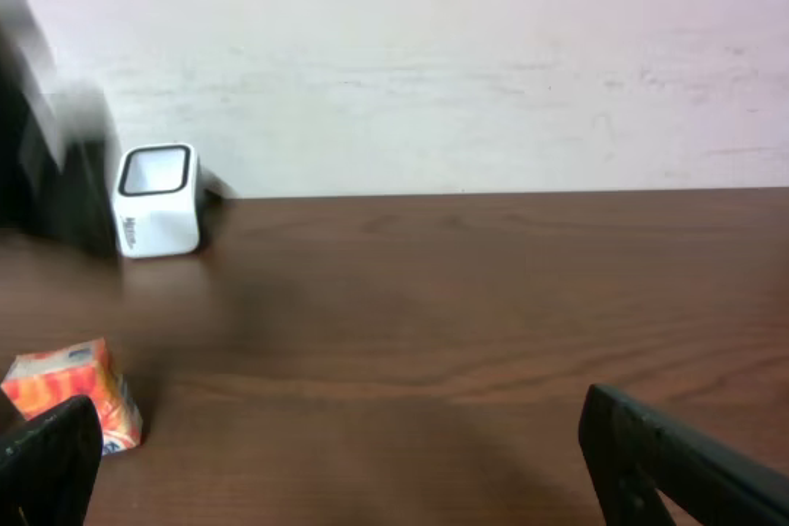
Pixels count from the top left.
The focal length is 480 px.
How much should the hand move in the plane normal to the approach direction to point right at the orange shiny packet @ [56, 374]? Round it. left by 0.15 metres and down by 0.09 metres
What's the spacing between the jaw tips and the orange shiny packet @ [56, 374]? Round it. 0.22 metres
